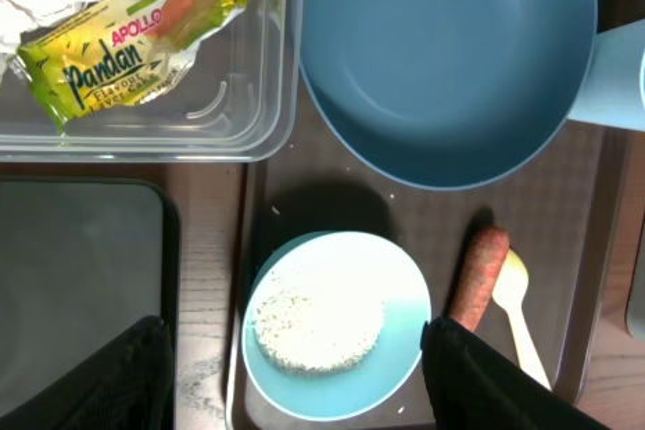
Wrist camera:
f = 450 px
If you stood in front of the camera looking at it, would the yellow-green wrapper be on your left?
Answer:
no
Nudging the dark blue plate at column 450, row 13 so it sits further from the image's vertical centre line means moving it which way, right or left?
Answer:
right
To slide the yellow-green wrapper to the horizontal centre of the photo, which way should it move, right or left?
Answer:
right
